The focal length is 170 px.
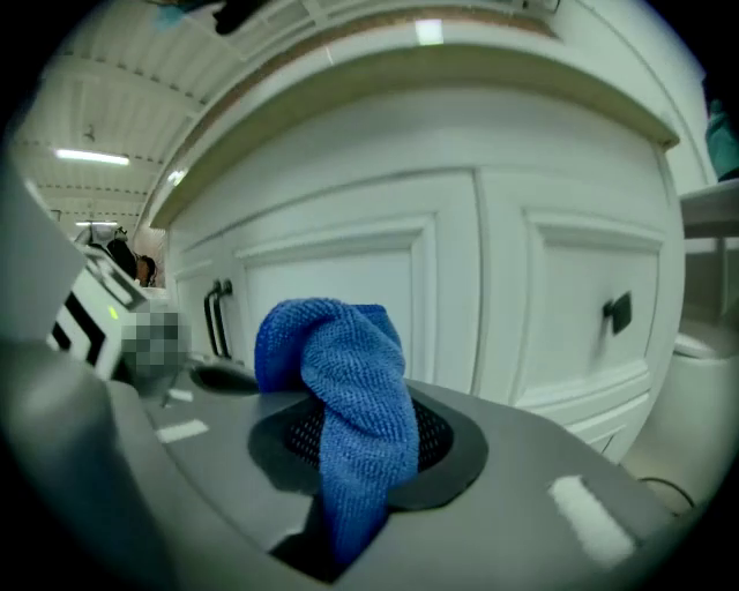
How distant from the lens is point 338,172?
13.8 centimetres

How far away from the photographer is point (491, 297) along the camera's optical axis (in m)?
0.12

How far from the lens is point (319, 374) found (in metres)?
0.07

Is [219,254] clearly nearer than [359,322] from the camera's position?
No

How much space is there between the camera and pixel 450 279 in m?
0.12

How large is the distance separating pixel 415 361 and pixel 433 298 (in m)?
0.06

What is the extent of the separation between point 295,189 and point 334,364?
0.17 meters

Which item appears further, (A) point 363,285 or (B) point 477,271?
(A) point 363,285

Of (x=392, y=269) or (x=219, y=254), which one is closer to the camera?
(x=392, y=269)

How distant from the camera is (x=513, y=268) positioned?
0.11 m

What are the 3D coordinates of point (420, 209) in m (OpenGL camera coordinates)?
(0.039, 0.063, -0.124)

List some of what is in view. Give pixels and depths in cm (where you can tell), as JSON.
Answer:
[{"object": "small black knob", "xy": [619, 308]}, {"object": "blue woven cloth", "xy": [343, 388], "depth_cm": 6.4}]

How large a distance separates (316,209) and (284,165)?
7.4 centimetres

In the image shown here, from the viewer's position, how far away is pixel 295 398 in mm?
71

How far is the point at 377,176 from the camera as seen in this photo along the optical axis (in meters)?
0.13

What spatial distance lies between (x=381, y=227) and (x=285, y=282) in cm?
11.5

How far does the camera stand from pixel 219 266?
20.6cm

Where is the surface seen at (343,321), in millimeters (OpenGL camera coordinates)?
(-12, -13, -73)
